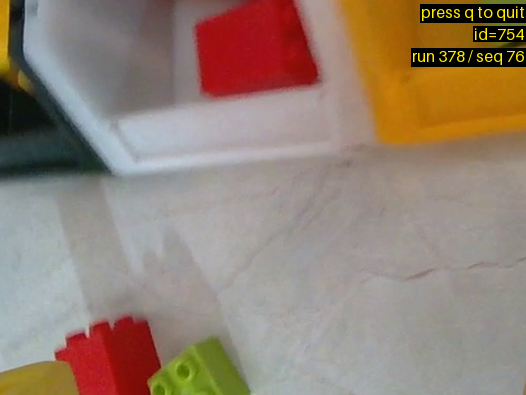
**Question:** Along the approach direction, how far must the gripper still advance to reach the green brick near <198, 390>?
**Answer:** around 9.0 centimeters

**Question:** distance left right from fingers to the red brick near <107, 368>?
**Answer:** left 8.2 centimeters

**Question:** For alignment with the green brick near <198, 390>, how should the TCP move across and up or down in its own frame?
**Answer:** left 4.1 centimeters, then down 9.9 centimeters

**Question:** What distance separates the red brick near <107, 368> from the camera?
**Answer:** around 22.5 centimeters

